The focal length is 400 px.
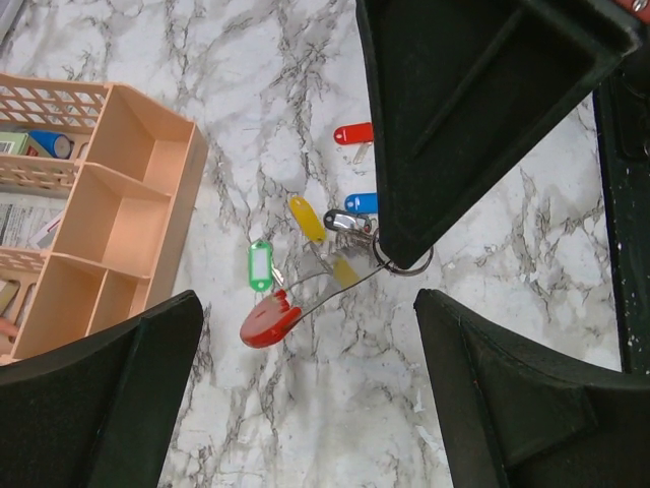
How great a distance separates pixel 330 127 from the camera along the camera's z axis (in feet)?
1.430

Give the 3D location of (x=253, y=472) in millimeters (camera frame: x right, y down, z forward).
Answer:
(-63, 185, 329)

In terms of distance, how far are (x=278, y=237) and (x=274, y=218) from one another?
21 millimetres

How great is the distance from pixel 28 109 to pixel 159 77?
0.138 meters

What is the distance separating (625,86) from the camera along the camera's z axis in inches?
16.91

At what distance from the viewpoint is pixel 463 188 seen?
11.8 cm

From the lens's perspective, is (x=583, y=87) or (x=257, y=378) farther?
(x=257, y=378)

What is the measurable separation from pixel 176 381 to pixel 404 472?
27.1 centimetres

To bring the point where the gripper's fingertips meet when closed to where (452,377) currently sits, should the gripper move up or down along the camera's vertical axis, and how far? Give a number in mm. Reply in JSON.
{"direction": "down", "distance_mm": 17}

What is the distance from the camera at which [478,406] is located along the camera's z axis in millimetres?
92

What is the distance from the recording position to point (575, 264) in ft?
1.238

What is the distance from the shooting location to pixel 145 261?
0.365 meters

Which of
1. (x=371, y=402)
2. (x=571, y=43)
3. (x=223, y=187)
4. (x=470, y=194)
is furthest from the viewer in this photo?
(x=223, y=187)

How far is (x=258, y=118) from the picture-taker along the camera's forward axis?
443 millimetres

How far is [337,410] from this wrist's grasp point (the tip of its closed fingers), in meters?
0.229

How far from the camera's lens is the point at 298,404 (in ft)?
1.134

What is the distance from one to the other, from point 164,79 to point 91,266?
0.845 feet

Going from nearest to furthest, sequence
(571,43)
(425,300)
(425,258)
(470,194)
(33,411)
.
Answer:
(33,411) < (571,43) < (470,194) < (425,300) < (425,258)

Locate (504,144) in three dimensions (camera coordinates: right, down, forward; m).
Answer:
(0.048, -0.028, 0.108)

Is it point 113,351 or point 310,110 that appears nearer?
point 113,351

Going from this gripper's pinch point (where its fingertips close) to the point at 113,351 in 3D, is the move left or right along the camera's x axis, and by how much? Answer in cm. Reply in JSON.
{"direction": "left", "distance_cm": 4.1}

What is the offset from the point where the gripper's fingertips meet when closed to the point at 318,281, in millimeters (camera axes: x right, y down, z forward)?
(-3, 12, 229)

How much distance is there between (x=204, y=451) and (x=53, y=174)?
0.281 metres

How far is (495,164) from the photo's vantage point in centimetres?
10.9

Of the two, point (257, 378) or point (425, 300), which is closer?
point (425, 300)

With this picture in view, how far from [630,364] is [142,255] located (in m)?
0.449

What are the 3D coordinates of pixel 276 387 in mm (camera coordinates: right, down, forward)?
(-46, 122, 351)
